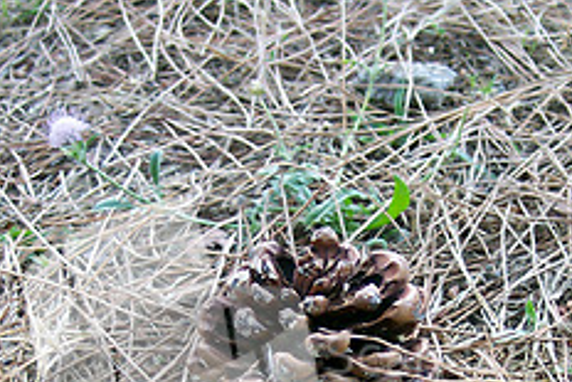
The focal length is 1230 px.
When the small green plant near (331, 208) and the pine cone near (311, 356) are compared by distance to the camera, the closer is the pine cone.
